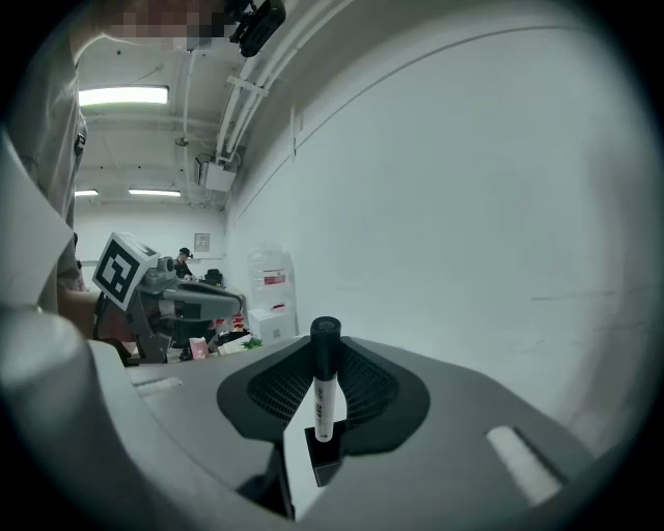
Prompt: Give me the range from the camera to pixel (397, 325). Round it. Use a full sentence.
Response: From the lens, pixel (397, 325) is about 57 centimeters away.

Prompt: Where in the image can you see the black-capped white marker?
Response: (324, 383)

